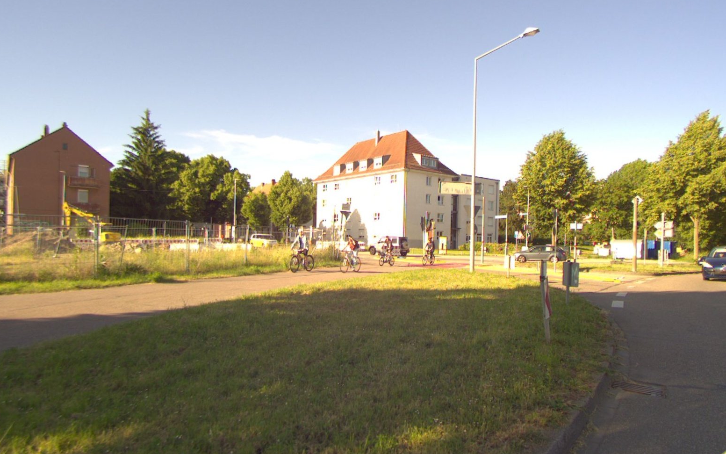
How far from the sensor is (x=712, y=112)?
39508mm

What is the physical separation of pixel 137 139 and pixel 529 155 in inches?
2062

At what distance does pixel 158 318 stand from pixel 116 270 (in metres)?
7.47

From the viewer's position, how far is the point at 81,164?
5254cm

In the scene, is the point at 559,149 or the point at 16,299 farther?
the point at 559,149

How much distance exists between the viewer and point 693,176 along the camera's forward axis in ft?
125

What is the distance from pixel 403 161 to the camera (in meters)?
68.9

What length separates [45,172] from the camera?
50.3 m

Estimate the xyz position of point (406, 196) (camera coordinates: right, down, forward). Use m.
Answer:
(6.27, -4.28, 68.71)

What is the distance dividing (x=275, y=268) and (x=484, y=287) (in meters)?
9.65

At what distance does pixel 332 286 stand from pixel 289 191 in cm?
5787

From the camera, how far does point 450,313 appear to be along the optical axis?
8476 millimetres

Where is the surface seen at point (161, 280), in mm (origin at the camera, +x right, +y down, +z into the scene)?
(-6203, 1582, 14046)

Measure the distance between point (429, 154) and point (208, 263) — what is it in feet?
189

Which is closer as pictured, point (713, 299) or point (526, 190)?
point (713, 299)

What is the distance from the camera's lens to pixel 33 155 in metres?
49.7

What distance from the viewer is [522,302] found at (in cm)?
959

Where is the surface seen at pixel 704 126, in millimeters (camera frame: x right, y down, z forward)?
(27631, -7790, 38826)

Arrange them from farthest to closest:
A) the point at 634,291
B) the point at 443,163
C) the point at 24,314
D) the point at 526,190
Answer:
the point at 443,163 > the point at 526,190 > the point at 634,291 > the point at 24,314

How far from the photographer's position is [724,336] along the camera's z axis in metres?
7.47

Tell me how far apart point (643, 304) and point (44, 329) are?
482 inches

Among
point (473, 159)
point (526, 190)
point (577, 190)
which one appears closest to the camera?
point (473, 159)
